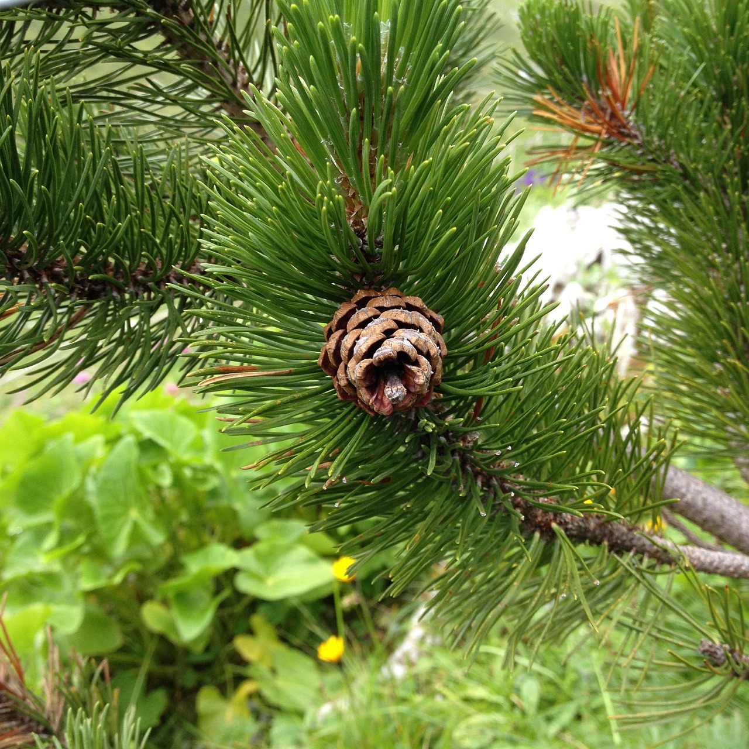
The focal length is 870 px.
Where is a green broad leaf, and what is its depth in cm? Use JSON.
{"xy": [122, 501], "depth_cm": 76.8}
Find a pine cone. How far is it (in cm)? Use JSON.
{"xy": [384, 351], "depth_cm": 22.8}
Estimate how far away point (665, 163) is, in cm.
36.9
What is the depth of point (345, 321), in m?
0.240
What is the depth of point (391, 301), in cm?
23.9
